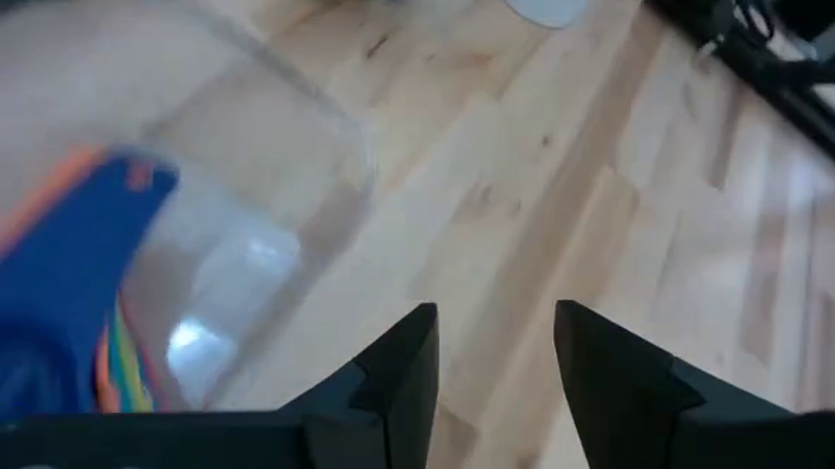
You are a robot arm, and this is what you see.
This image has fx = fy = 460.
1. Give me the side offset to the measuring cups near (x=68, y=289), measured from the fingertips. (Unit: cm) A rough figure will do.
15cm left
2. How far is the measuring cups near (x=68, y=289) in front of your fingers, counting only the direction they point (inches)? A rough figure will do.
2in
